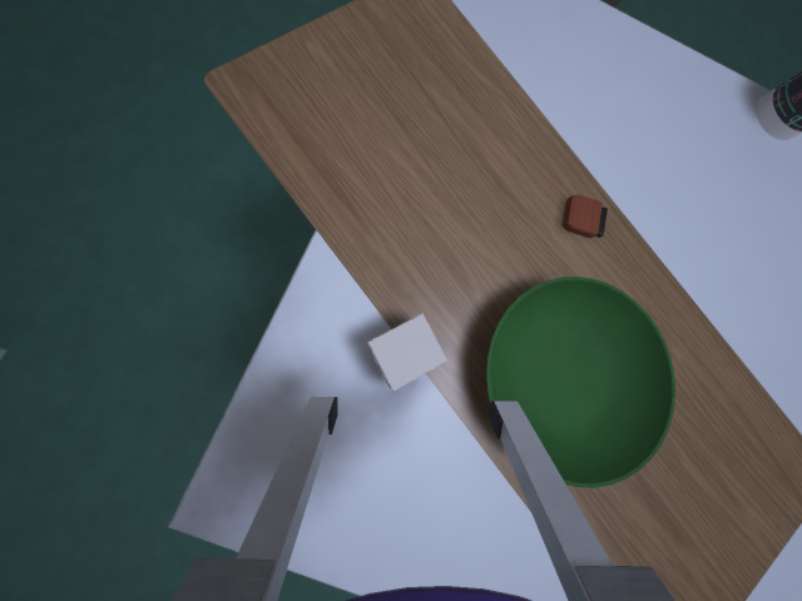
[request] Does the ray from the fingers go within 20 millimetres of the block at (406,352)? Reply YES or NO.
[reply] YES.
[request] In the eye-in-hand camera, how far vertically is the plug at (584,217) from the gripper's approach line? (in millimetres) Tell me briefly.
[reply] Shift 92 millimetres up to line up.
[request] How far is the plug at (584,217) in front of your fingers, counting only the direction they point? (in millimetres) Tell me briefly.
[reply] The plug at (584,217): 159 millimetres.
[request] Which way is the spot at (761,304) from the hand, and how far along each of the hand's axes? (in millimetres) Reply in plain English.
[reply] 363 millimetres to the right, 5 millimetres up and 159 millimetres forward, relative to the hand.
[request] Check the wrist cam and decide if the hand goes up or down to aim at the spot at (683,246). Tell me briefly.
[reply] Needs to go up.
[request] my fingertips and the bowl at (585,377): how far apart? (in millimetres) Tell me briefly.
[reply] roughly 191 millimetres
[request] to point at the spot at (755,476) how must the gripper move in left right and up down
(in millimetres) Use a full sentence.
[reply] The move is 323 millimetres to the right and 138 millimetres down.
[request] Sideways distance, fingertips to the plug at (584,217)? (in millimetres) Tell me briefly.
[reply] Maybe 165 millimetres to the right.
